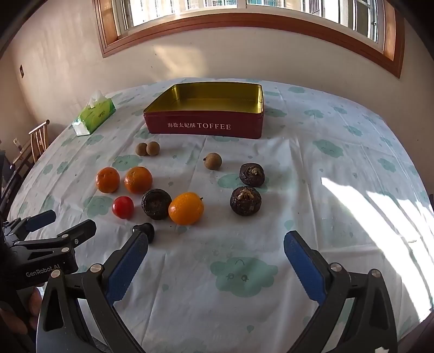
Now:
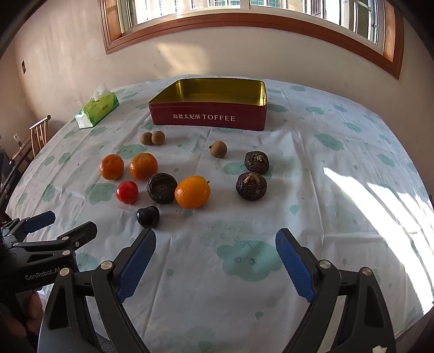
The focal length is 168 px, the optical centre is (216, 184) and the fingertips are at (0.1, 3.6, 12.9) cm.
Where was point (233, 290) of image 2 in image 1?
[225, 305]
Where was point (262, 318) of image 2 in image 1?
[252, 332]
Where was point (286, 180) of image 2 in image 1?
[281, 193]
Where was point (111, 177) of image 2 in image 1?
[107, 191]
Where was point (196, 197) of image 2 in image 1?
[189, 214]
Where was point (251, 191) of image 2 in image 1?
[245, 208]
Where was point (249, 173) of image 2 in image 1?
[243, 189]
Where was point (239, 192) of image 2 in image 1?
[233, 208]
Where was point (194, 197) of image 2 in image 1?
[188, 214]
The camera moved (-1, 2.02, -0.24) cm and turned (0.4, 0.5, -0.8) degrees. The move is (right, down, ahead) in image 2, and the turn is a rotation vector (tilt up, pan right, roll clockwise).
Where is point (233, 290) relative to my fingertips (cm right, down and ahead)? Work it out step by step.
In image 1: (225, 305)
Lens distortion: too large to triangulate
Depth by eye ≈ 13.6 cm
Right of the camera ≈ 1.6 cm
Down from the camera ≈ 10.1 cm
Offset = (right, down, depth) - fingertips = (1.6, 10.1, 13.6) - (0.1, 3.6, 12.9) = (1.5, 6.5, 0.7) cm
Between the fingers? no
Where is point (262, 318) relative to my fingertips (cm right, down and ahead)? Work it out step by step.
In image 1: (252, 332)
Lens distortion: too large to triangulate
Depth by eye ≈ 11.5 cm
Right of the camera ≈ 4.3 cm
Down from the camera ≈ 12.5 cm
Offset = (right, down, depth) - fingertips = (4.3, 12.5, 11.5) - (0.1, 3.6, 12.9) = (4.2, 8.9, -1.4) cm
Between the fingers? no
